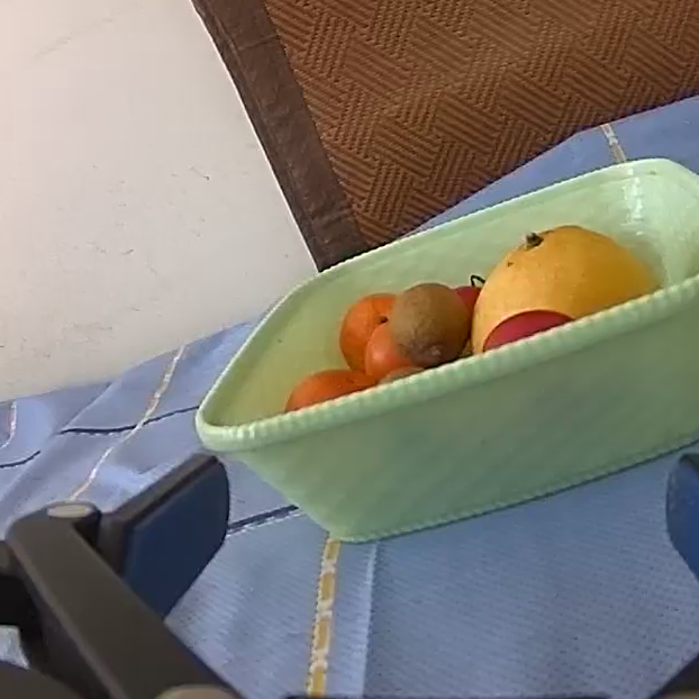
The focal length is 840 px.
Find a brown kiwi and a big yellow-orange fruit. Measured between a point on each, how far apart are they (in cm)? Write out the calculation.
Brown kiwi: at (428, 321), depth ≈ 26.5 cm
Big yellow-orange fruit: at (572, 271), depth ≈ 24.4 cm
Difference in the image plane ≈ 4.5 cm
Depth difference = 26.5 - 24.4 = 2.1 cm
Total distance = √(difference in the image plane² + depth difference²) = √(4.5² + 2.1²) = 5.0 cm
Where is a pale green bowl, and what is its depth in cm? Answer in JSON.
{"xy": [604, 392], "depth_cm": 21.3}
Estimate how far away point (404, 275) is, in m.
0.371
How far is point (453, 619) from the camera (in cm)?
19.5
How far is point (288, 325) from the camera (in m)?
0.340
